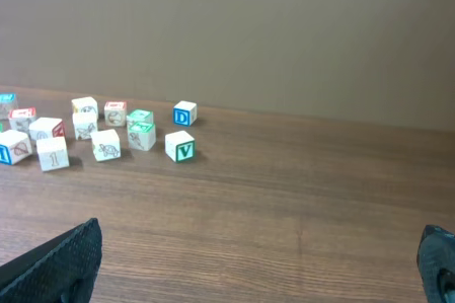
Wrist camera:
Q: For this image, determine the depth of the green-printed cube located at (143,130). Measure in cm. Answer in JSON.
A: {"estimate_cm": 45.3}
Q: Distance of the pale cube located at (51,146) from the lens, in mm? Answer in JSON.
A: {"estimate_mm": 398}
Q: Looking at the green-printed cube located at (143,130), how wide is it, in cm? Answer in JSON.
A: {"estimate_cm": 3.5}
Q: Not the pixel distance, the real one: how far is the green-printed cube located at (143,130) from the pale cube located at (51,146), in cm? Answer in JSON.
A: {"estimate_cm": 11.0}
